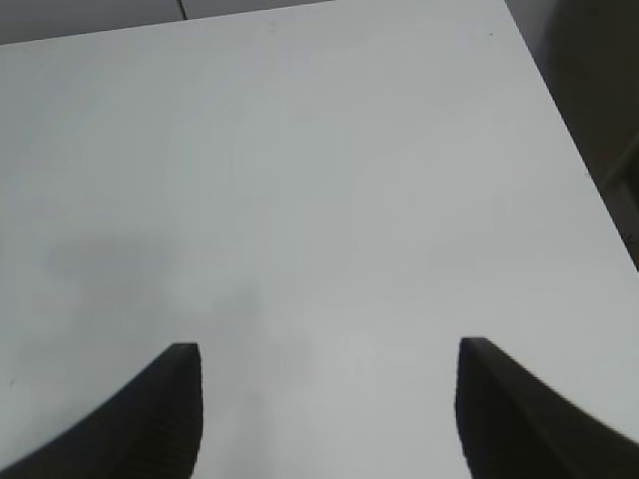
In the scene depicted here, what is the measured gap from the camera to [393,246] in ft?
1.472

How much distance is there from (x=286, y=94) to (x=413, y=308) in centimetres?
26.5

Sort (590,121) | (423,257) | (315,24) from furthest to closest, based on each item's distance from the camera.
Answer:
(590,121), (315,24), (423,257)

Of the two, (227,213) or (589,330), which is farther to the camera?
(227,213)

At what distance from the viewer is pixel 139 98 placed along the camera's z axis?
56.3cm

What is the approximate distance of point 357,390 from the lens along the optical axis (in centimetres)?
38.2

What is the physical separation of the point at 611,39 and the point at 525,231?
0.578m

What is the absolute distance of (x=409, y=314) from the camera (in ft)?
1.359

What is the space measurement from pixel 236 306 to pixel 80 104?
0.958 feet

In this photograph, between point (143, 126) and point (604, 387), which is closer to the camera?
point (604, 387)

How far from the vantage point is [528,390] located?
0.093 meters

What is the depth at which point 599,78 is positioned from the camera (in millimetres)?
916

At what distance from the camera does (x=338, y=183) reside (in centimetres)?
48.9

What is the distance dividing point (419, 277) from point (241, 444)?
178 mm

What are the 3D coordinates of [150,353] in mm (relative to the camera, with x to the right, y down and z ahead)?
(-122, 82, 403)

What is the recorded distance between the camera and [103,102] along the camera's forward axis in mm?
560

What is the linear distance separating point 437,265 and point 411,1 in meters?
0.362

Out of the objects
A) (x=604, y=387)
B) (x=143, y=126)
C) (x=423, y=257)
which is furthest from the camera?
(x=143, y=126)

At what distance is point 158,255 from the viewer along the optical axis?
0.451m

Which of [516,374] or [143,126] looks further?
[143,126]

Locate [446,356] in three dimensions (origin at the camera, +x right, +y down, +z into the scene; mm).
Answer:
(89, 82, 394)

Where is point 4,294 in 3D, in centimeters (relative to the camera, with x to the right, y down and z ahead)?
(-24.4, 4.3, 43.5)
